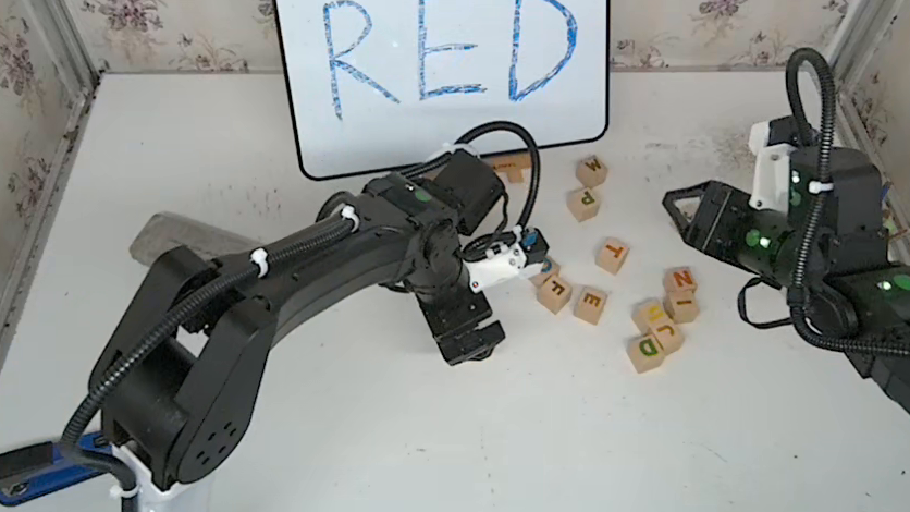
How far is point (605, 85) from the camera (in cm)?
105.3
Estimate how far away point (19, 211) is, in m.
1.086
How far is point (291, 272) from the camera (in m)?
0.548
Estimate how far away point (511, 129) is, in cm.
80.9
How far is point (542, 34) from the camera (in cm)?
100.0
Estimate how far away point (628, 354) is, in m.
0.937
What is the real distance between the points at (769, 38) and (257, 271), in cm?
98.7
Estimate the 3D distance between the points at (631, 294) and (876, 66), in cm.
56.3
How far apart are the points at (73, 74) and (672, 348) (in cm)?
94.3
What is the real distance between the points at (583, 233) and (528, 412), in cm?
24.7
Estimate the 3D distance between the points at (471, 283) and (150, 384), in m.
0.384
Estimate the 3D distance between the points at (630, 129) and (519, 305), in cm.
34.1
